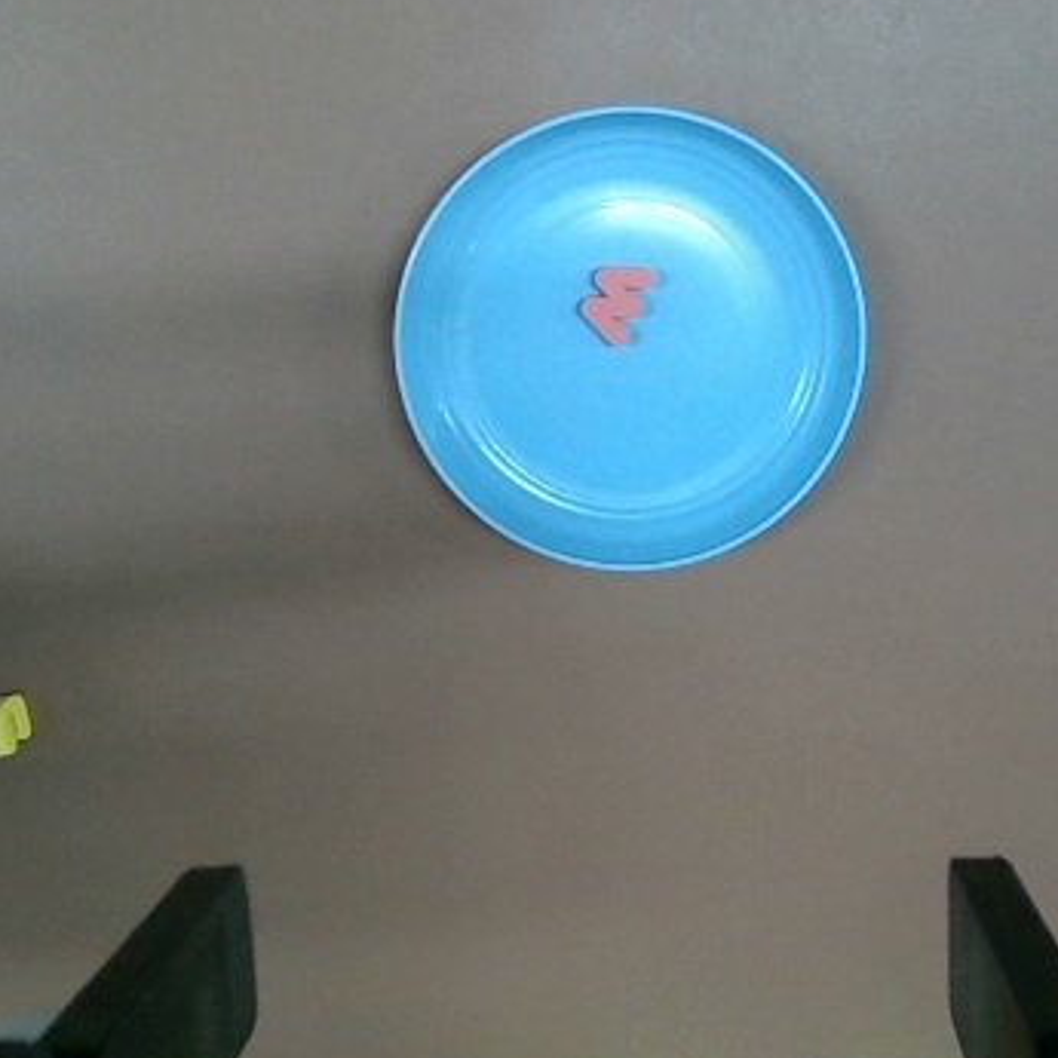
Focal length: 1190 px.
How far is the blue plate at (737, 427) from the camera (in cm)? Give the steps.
True size ~ 19.9 cm
Edge pixels: (397, 365), (866, 313)
Size in the image = sqrt((866 - 397)**2 + (365 - 313)**2) = 472 px
Depth = focal length * true size / size in the image = 1190 * 19.9 / 472 = 50.2 cm
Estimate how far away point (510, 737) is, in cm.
56.8
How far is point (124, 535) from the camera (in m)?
0.53
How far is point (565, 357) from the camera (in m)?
0.52
